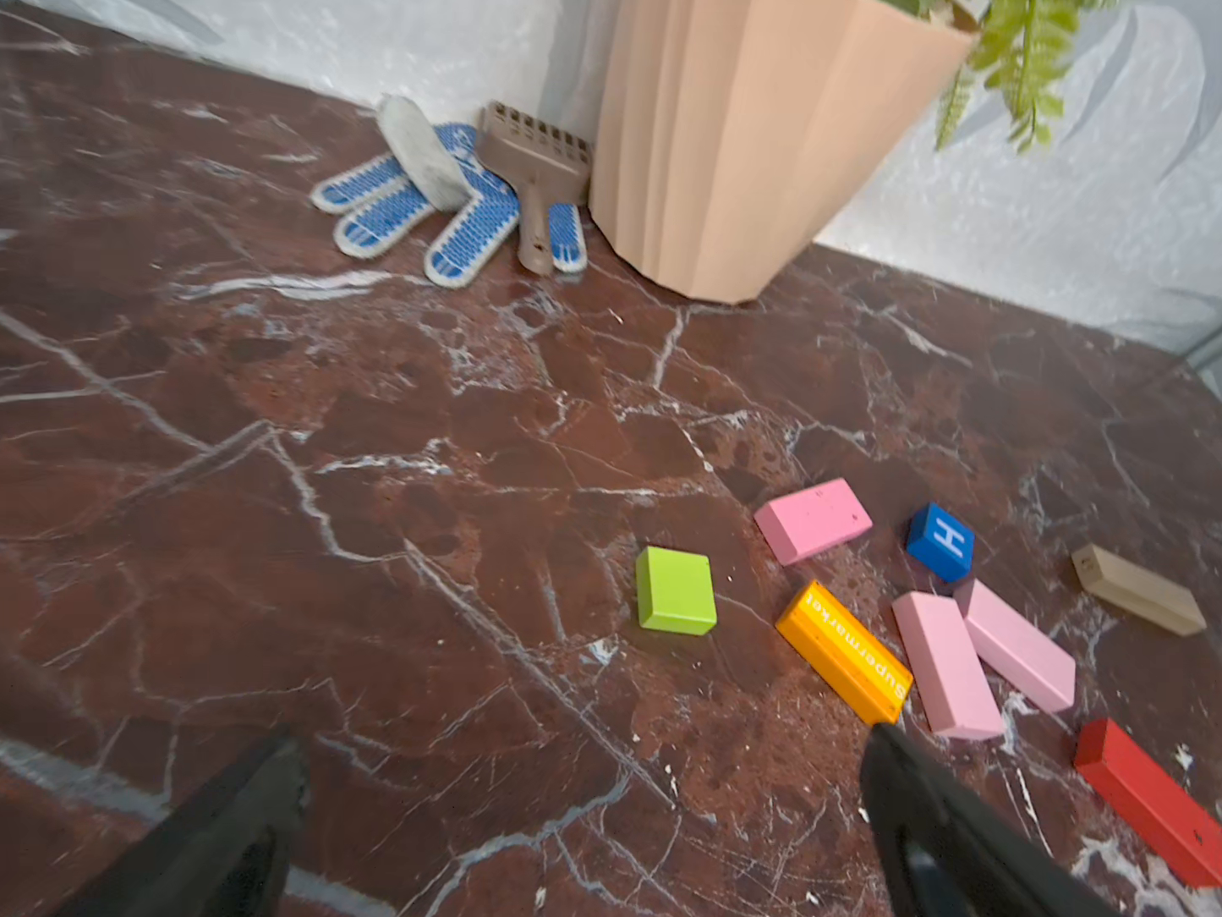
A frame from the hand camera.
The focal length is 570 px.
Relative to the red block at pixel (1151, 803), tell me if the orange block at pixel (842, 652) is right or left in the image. left
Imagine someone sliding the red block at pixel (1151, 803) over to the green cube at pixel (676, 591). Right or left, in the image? left
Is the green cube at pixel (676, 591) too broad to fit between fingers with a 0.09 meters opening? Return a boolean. false
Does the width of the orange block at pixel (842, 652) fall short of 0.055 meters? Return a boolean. true
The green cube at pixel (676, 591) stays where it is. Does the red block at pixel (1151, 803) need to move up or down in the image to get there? up
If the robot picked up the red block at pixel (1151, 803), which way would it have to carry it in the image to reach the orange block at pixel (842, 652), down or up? up
